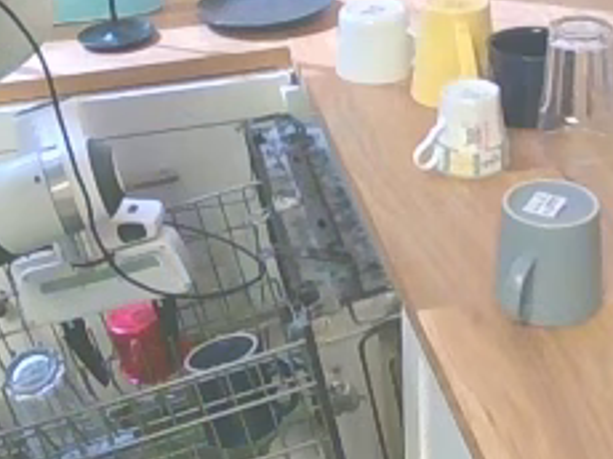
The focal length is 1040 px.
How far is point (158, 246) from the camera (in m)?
1.174
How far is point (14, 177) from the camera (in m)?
1.043
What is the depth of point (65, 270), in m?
1.195
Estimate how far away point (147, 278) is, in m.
1.193
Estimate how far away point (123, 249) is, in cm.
117.2
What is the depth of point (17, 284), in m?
1.199
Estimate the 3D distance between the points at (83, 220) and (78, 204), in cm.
2.4
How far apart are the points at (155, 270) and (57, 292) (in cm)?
11.9
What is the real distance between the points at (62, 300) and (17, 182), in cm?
22.2
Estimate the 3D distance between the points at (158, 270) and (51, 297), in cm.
13.0
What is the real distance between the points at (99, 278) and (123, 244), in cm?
5.9
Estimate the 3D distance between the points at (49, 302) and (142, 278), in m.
0.114
